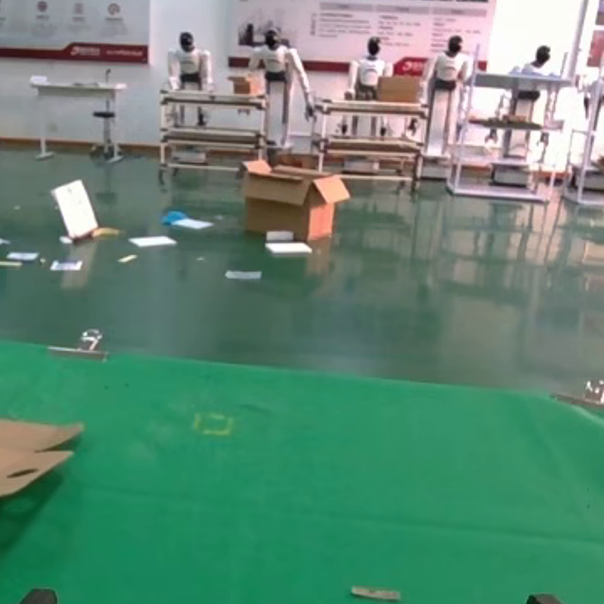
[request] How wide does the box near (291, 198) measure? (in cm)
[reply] It's about 39.2 cm across.
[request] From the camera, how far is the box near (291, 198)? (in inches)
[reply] Somewhere near 165.6 in.
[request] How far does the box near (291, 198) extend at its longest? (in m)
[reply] Looks like 0.606 m.
